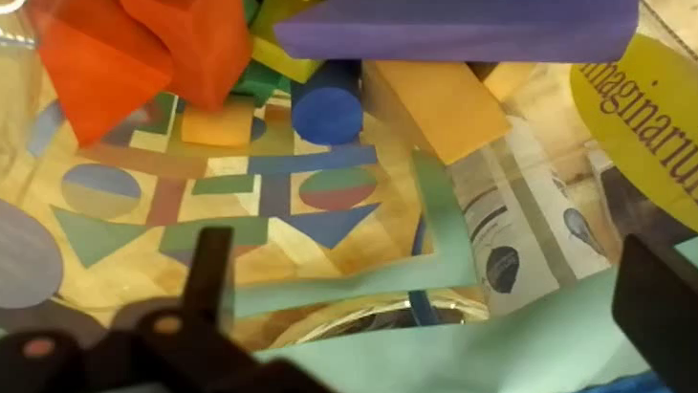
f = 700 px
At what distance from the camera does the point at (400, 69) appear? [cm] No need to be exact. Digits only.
33
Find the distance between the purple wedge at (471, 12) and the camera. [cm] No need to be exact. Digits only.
29
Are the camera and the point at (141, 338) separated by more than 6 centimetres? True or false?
True.
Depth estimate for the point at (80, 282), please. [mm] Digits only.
269
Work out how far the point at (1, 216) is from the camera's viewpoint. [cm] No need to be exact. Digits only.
26
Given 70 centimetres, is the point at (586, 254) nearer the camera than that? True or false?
True.
